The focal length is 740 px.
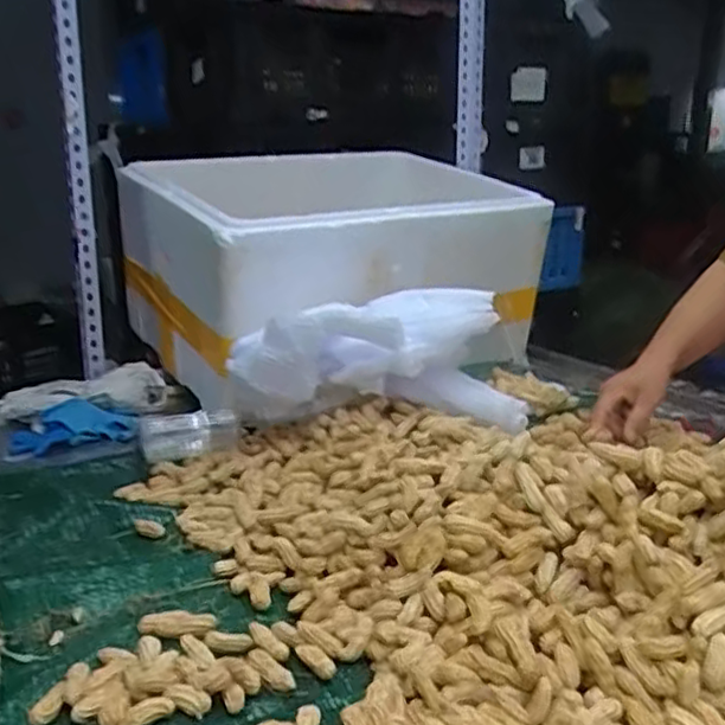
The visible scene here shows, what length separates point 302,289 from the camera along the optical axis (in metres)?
1.11

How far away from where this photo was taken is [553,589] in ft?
2.08

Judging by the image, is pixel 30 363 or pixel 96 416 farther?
pixel 30 363

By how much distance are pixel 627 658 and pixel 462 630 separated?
122mm

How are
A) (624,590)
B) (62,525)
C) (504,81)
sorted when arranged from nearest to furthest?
(624,590) < (62,525) < (504,81)

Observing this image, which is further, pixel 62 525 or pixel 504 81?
pixel 504 81

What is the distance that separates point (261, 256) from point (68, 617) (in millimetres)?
540

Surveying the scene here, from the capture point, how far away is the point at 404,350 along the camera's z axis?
886 mm

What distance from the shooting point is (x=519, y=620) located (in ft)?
2.00

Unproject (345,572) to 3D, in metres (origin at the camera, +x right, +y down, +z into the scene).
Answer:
(-0.016, 0.190, 0.671)

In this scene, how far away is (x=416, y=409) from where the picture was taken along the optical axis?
0.90 metres

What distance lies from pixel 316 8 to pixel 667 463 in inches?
51.23

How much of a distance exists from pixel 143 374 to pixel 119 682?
679mm

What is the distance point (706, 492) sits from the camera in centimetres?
61.7

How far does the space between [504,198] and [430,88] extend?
0.77 m

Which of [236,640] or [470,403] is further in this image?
[470,403]

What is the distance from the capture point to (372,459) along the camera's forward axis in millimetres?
801

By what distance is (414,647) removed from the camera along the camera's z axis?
0.57m

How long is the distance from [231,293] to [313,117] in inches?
30.37

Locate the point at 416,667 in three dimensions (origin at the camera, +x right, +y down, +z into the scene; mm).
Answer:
(40, 228, 556)

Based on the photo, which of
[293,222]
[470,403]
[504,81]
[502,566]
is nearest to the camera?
[502,566]

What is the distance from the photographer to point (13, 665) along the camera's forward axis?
59.4cm

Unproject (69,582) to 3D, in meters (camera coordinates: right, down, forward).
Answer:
(-0.267, 0.200, 0.676)
